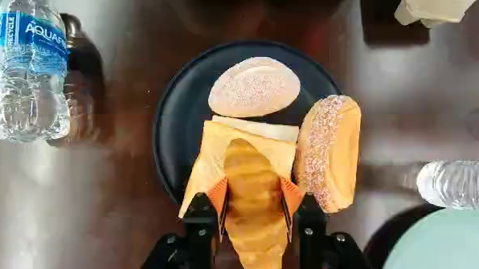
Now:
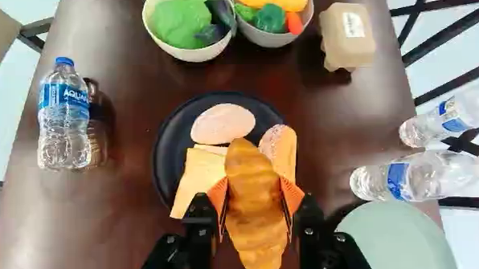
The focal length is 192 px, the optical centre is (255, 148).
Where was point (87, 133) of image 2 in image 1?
[63, 91]
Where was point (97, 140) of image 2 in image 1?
[79, 102]
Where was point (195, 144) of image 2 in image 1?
[214, 115]
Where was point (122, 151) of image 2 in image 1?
[114, 119]
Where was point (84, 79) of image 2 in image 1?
[62, 14]
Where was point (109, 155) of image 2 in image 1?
[96, 124]
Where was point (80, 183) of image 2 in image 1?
[59, 159]
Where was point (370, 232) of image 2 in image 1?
[437, 246]
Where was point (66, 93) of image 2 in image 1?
[30, 29]
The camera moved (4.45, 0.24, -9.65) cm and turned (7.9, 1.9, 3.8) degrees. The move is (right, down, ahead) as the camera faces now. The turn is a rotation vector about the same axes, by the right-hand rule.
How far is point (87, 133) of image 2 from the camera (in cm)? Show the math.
Match in image 1: (63, 91)
Lens distortion: too large to triangulate
Depth ≈ 31.5 cm
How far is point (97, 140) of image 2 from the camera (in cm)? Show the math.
Match in image 1: (79, 102)
Lens distortion: small
Without the rotation = (79, 102) rotated by (-7.9, -1.9, -3.8) degrees = (69, 140)
Shift in x = 69 − 97 = -28 px
Pixels from centre = 69 − 255 = -186 px
Depth = (focal length × move right − pixels from centre × move ahead) ÷ shift = (192 × 4.45 − (-186) × (-9.65)) ÷ (-28) = (854.4 − 1794.9) ÷ (-28) = -940.5 ÷ (-28) = 33.6 cm
